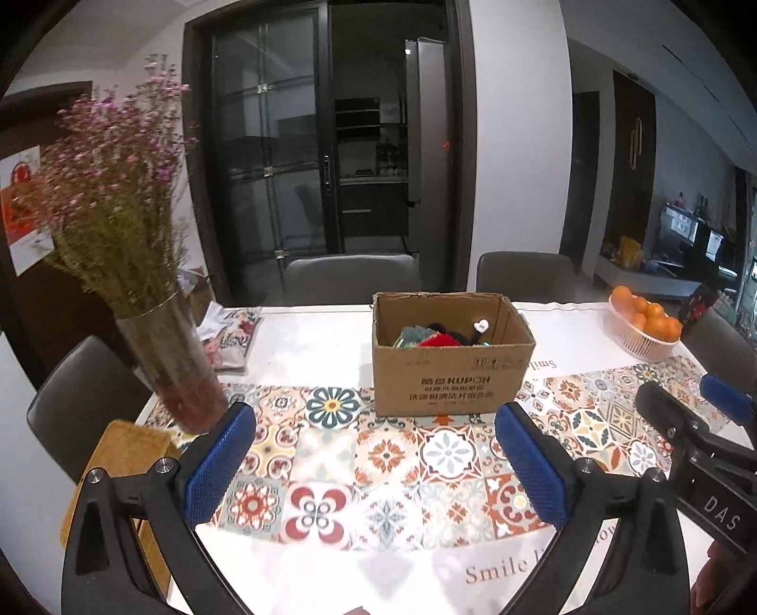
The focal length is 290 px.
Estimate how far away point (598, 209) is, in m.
2.093
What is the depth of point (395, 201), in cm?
314.2
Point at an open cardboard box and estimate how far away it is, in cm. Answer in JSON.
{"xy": [450, 379], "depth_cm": 39.8}
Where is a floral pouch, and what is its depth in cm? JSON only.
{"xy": [232, 336], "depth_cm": 56.8}
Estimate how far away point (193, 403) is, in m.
0.393
